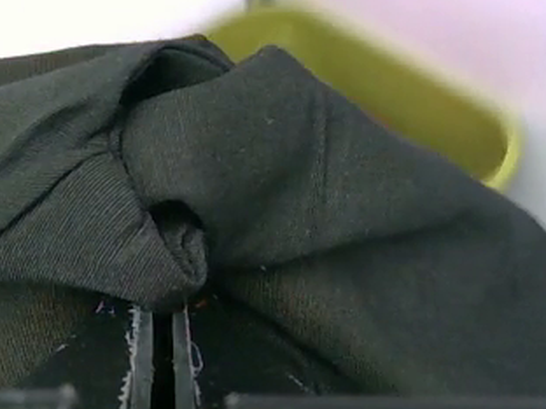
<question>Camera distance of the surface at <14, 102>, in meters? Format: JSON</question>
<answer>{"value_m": 0.129}</answer>
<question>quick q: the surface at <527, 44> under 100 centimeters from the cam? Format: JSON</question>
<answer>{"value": true}</answer>
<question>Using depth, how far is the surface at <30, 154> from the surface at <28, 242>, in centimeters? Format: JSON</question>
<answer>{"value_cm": 1.8}</answer>
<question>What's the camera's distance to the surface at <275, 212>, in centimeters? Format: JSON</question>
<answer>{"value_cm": 12.7}</answer>
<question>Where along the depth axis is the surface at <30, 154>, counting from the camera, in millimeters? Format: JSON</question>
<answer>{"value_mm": 122}</answer>
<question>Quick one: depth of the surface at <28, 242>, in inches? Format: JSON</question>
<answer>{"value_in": 4.4}</answer>
